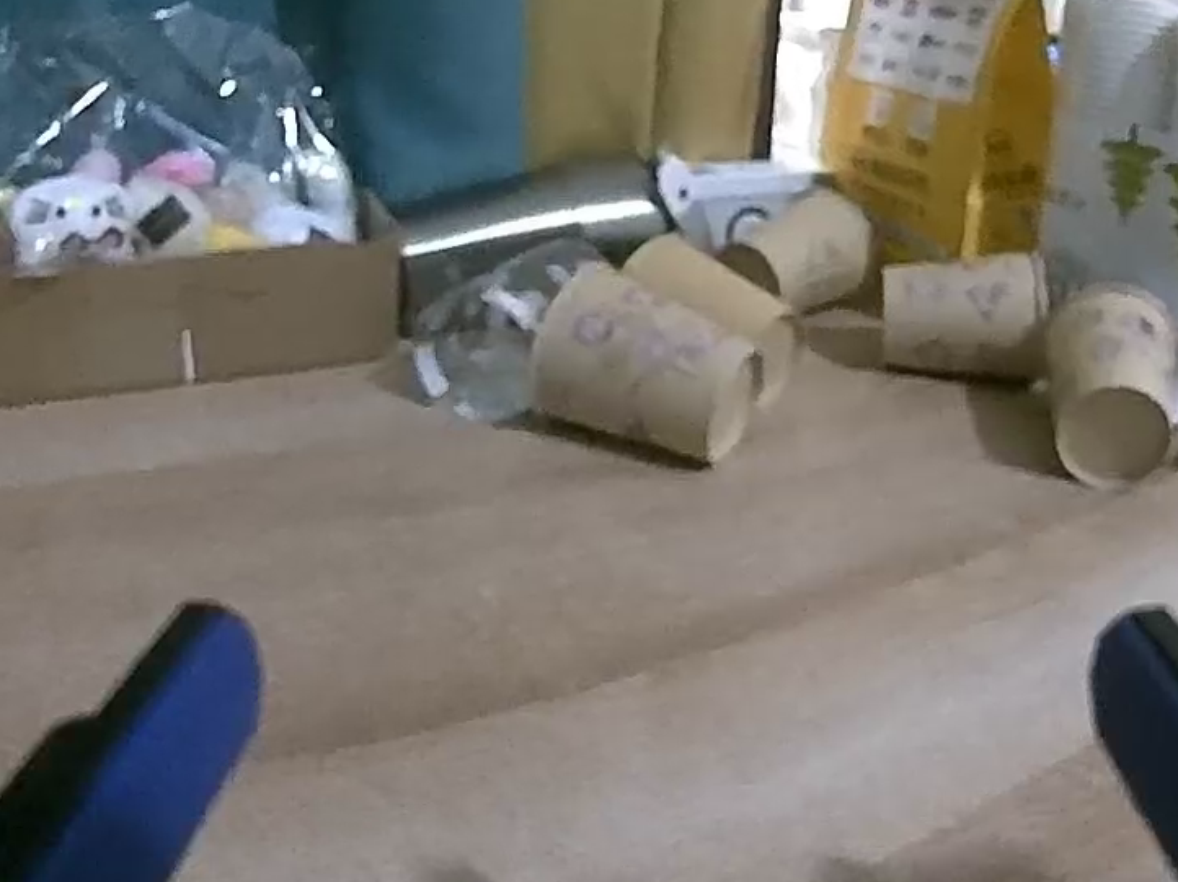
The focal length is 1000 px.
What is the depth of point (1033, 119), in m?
0.529
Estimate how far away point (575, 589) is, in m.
0.329
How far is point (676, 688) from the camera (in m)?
0.285
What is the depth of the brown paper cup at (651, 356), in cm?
41.3
